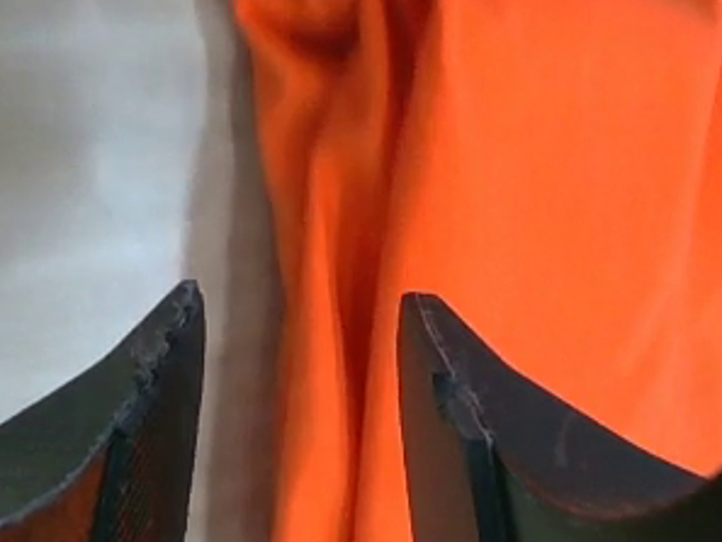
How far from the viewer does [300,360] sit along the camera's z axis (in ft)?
0.66

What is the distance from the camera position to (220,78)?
198 mm

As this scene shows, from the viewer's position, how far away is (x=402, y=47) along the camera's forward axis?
0.19 m

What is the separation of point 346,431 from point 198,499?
4.3cm

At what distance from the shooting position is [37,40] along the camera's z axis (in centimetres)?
17.4

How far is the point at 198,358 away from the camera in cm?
13.4

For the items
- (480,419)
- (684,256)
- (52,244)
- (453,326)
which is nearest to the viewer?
(480,419)

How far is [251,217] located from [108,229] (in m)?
0.03

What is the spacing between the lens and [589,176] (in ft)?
0.76

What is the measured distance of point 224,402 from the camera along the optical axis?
0.22 metres

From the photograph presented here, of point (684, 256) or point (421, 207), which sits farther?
point (684, 256)

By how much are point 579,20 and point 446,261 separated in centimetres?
6.5

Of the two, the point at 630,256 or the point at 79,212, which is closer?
the point at 79,212

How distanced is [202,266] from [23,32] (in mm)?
63

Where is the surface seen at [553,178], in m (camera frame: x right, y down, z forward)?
(0.045, -0.022, 0.224)

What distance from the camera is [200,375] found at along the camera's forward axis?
0.14 m

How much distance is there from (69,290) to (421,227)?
7.3 cm

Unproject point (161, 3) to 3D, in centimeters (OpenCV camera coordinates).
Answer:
(-4.0, -5.3, 18.6)

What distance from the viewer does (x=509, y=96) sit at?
206 millimetres

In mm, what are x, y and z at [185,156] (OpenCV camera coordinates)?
(-37, -24, 199)

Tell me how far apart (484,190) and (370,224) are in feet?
0.09

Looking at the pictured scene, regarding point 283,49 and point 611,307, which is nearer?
point 283,49

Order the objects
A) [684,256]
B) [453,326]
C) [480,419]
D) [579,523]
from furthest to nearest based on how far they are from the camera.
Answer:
[684,256], [453,326], [480,419], [579,523]
